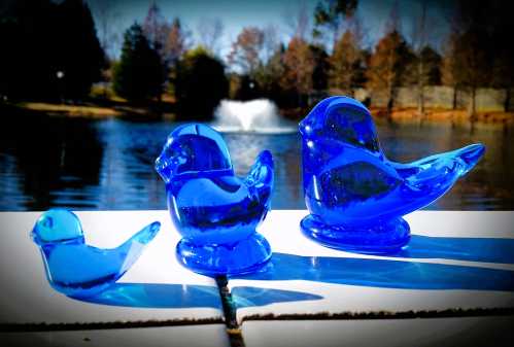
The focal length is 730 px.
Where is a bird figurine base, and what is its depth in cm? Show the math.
Pixel: (360, 236)
Edge pixels: (302, 231), (409, 239)
Size in pixels = √((409 - 302)² + (239 - 231)²) = 107 px
Actual size ≈ 5.2 cm
Distance = focal length · actual size / size in pixels = 730 · 5.2 / 107 = 35.5 cm
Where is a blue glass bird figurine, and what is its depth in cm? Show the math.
Pixel: (366, 179)
Edge pixels: (302, 159), (432, 202)
Size in pixels = √((432 - 302)² + (202 - 159)²) = 137 px
Actual size ≈ 6.6 cm
Distance = focal length · actual size / size in pixels = 730 · 6.6 / 137 = 35.2 cm
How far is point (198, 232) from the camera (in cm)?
33.0
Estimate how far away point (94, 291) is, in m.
0.316
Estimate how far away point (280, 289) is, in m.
0.323
